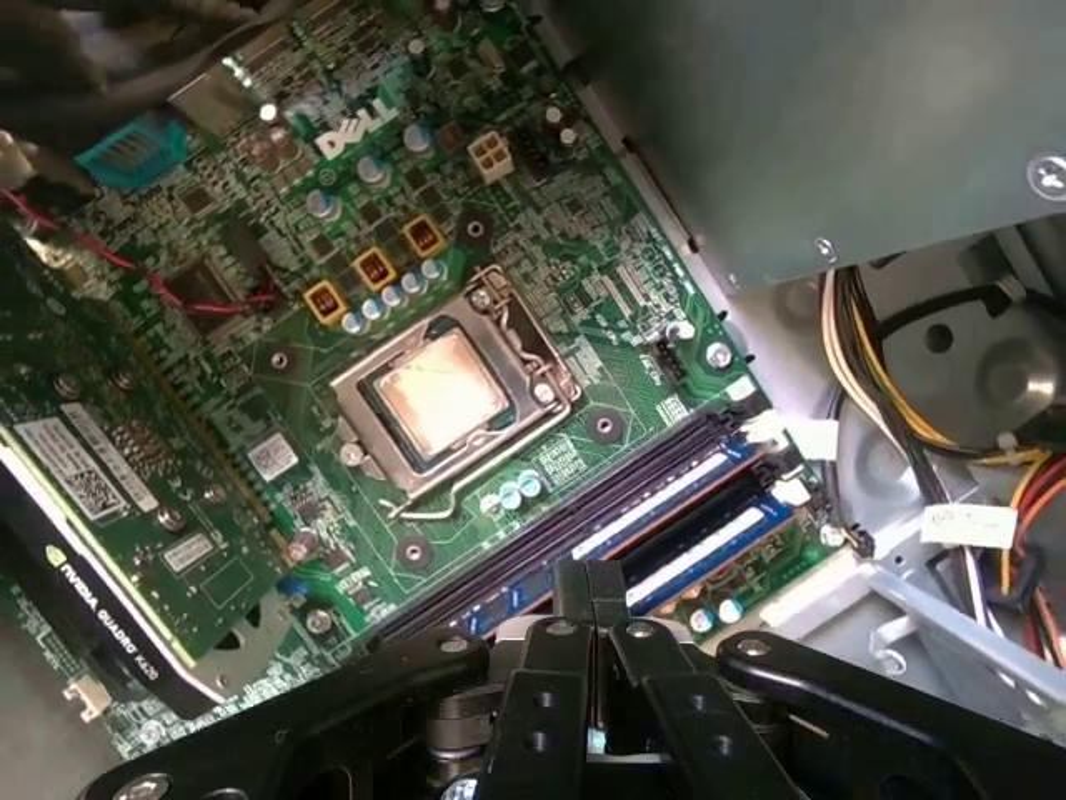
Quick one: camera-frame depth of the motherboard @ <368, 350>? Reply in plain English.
The motherboard @ <368, 350> appears at a camera distance of 20.7 cm.

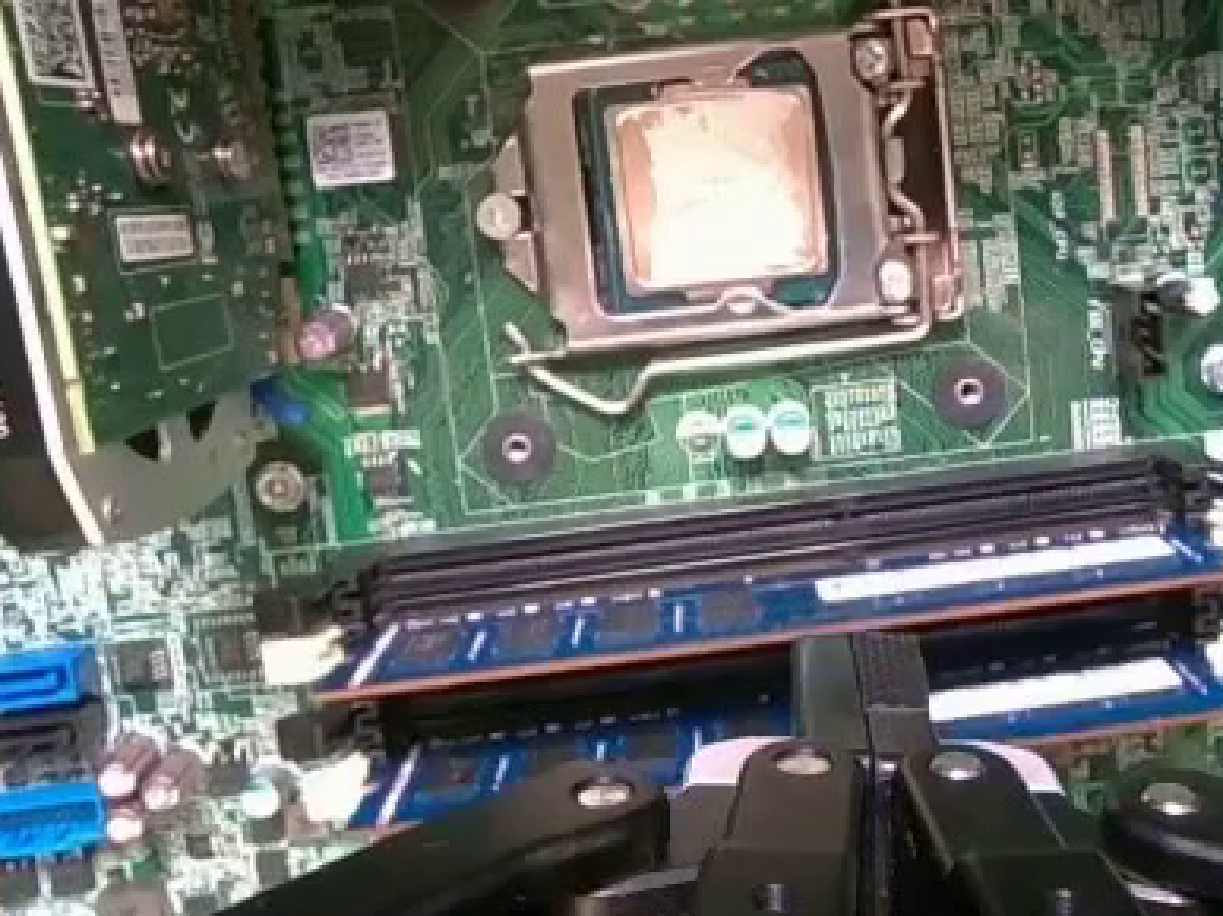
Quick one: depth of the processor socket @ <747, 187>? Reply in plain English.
The processor socket @ <747, 187> appears at a camera distance of 19.7 cm.

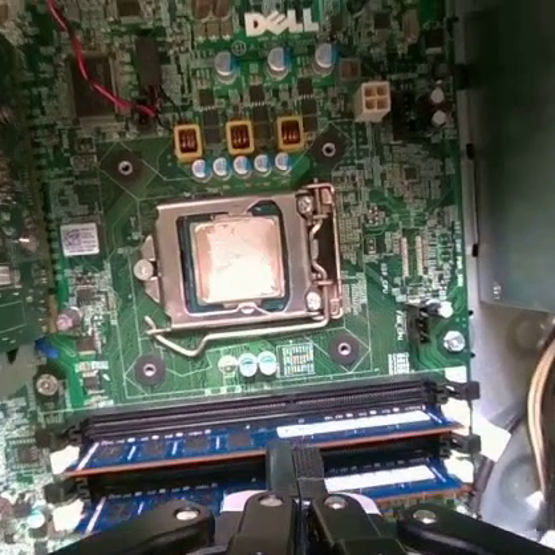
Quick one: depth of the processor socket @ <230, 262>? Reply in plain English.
The processor socket @ <230, 262> appears at a camera distance of 19.2 cm.

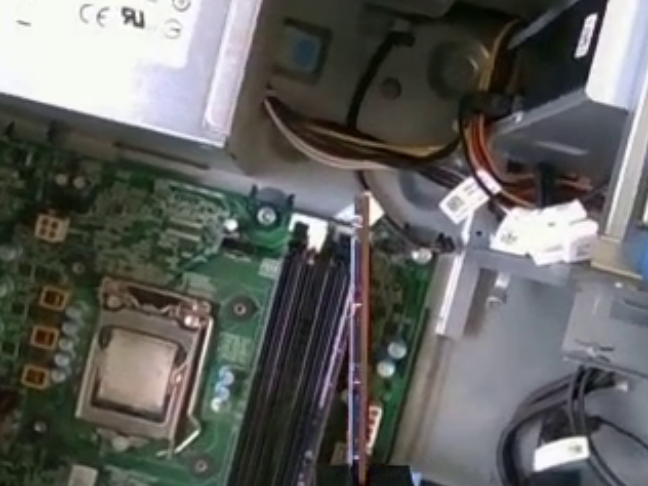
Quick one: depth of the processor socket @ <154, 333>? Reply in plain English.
The processor socket @ <154, 333> appears at a camera distance of 36.4 cm.

